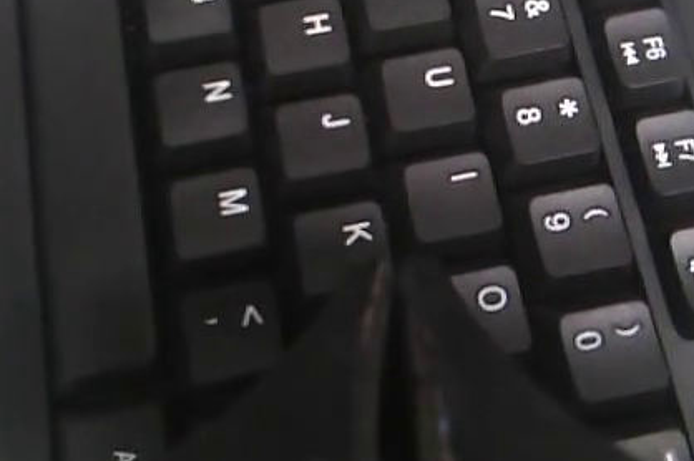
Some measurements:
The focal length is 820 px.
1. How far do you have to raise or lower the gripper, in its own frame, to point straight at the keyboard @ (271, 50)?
up: 3.7 cm
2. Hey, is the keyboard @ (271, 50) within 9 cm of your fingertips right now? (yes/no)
yes
